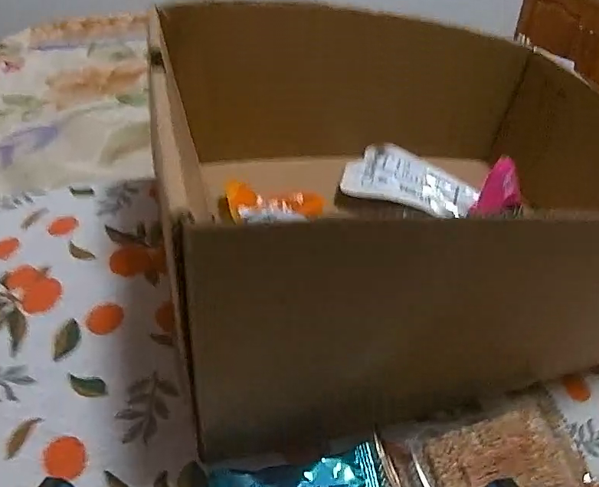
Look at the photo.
Question: From the camera's point of view, is the spot at <31, 89> or the spot at <274, 53> farther away?
Answer: the spot at <31, 89>

Question: Give me the depth of the spot at <98, 146>.
Answer: around 0.423 metres

Question: Could you estimate how far the spot at <528, 34> is from the camera?
Answer: around 1.707 metres

Question: Give the 3D distance separating the spot at <528, 34> and the spot at <98, 146>.
Answer: around 1.914 metres

Question: Tell me the distance from the viewpoint to the spot at <594, 332>.
Answer: around 0.195 metres

Question: How far is the spot at <298, 424> from where the picture was taken?
Answer: around 0.166 metres

